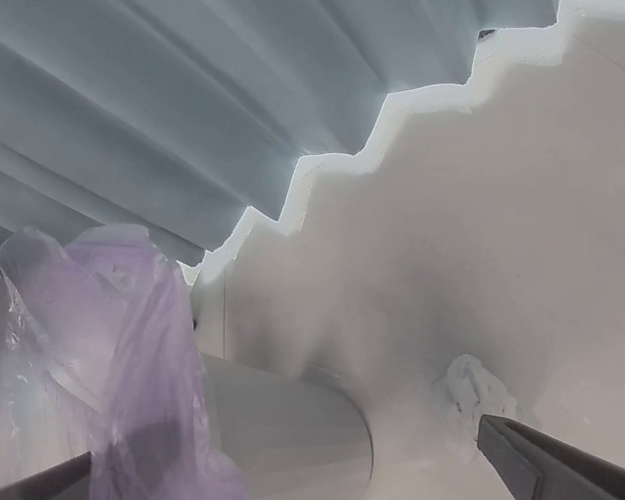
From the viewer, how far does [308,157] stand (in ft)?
2.122

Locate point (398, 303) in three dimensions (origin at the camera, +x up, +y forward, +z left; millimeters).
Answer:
(-66, 391, -107)

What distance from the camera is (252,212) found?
2.318 ft

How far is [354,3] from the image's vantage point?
0.394m

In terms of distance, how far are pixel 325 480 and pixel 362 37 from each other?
0.561 m

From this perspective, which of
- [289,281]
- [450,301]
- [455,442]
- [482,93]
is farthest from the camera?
[289,281]

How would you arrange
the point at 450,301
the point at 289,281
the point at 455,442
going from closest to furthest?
the point at 455,442 → the point at 450,301 → the point at 289,281

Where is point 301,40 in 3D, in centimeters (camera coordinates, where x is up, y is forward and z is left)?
(27.8, 39.2, 1.7)

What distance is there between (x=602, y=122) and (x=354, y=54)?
0.346 meters

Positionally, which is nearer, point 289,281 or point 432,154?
point 432,154

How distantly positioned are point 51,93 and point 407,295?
24.24 inches

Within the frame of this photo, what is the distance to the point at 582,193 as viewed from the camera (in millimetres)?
282

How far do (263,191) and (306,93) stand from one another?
19.3cm

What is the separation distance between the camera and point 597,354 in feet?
0.727

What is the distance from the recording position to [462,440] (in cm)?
23.5

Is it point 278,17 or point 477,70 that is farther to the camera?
point 477,70

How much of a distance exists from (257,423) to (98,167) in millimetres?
525

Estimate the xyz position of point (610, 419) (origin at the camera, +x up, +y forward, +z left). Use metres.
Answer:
(-0.145, 0.192, -0.256)

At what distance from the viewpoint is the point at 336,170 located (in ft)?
1.884

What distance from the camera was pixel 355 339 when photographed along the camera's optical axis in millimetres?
411

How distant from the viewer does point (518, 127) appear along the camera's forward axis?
1.192 feet

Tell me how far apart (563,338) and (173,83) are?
0.573m

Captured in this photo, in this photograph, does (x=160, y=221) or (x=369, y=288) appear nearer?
(x=369, y=288)
